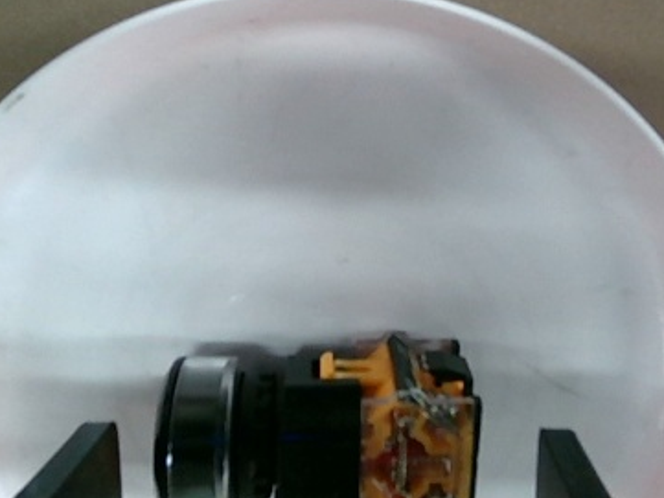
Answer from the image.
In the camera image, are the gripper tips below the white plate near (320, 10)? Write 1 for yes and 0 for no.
1
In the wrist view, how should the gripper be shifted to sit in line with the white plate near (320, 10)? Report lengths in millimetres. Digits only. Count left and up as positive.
(1, 97)
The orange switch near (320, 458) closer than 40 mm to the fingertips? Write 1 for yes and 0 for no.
1
